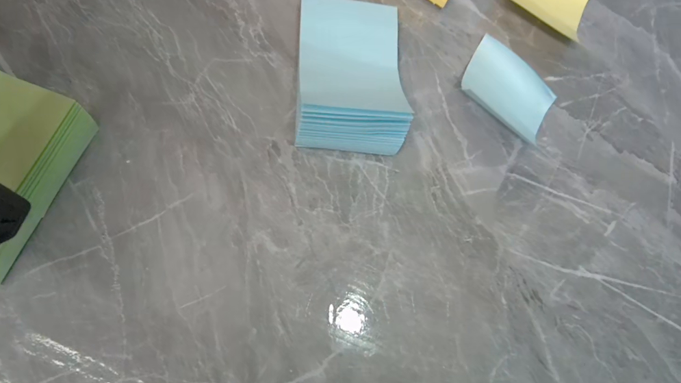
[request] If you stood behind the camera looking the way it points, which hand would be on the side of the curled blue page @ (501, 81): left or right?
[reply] right
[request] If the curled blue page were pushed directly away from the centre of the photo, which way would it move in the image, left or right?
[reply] right
